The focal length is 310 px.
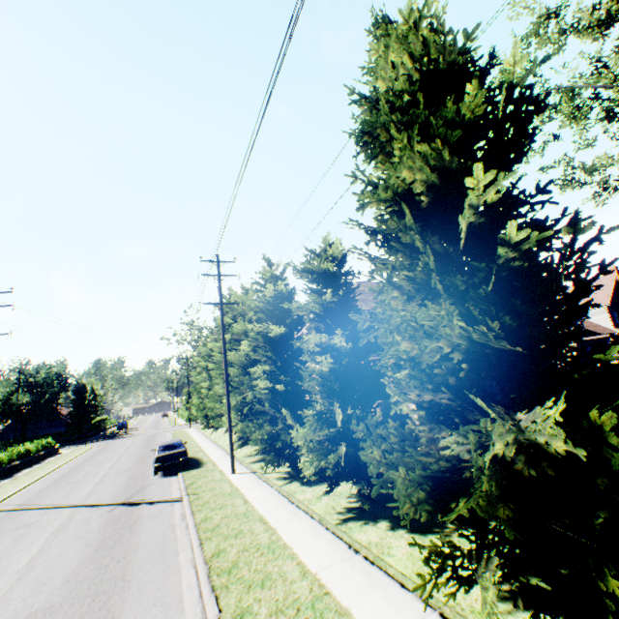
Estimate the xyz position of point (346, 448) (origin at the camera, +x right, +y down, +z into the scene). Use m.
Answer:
(1.12, 4.17, 9.30)

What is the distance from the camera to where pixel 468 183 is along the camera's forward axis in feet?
15.7

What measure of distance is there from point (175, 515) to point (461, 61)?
15427 millimetres

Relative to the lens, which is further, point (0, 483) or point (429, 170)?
point (0, 483)

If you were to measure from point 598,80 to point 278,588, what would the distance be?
20515mm

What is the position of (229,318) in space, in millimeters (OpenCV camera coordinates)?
(-6453, 743, 25031)

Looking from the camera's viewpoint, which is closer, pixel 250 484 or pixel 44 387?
pixel 250 484

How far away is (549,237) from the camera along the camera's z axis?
542 cm

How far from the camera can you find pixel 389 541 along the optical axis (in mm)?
7496

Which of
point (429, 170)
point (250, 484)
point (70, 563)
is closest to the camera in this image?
point (429, 170)

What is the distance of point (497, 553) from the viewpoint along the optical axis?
190 inches

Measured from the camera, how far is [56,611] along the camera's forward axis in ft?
21.5

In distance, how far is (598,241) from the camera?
14.3 feet

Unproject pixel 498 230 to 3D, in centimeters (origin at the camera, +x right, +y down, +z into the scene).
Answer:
(338, -141, 554)

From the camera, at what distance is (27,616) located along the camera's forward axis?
653 centimetres

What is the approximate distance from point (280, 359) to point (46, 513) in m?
12.2

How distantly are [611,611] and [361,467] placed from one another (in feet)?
17.9

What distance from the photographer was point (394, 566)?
21.3 ft

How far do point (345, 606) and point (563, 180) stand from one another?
22677mm

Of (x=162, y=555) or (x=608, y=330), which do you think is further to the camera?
(x=608, y=330)

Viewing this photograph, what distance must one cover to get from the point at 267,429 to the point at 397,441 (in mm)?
9430

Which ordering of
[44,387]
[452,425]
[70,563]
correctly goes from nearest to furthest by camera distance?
[452,425] < [70,563] < [44,387]

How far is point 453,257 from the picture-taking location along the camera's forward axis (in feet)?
20.6
